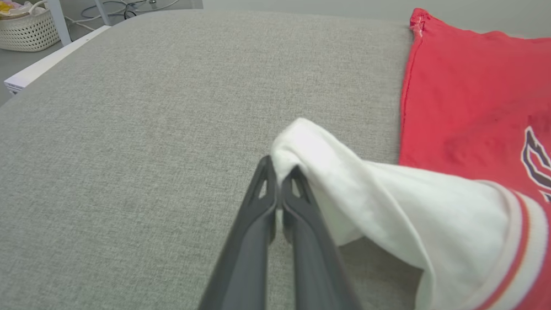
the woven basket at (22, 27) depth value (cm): 93.3
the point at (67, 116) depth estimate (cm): 22.3
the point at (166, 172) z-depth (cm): 18.2
